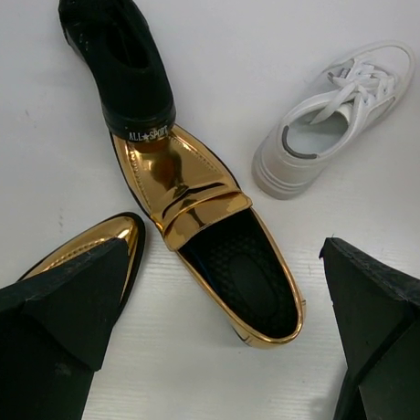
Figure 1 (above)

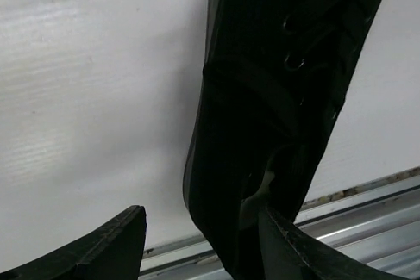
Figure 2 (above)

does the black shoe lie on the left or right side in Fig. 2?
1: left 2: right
2
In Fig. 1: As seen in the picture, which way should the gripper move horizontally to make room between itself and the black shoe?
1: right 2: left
1
